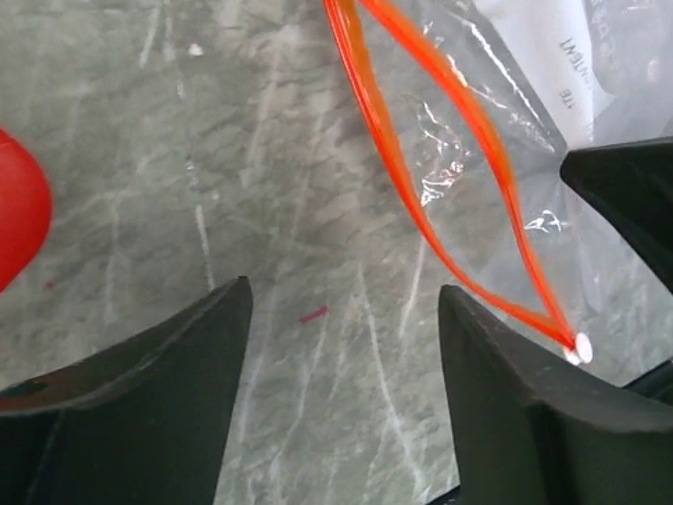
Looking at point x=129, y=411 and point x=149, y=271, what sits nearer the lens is point x=129, y=411.
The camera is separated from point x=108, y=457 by 3 in.
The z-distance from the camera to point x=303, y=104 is 10 in.
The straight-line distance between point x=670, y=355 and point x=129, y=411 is 20 in.
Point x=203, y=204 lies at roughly 9 in from the camera.
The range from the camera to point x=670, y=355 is 18 in.
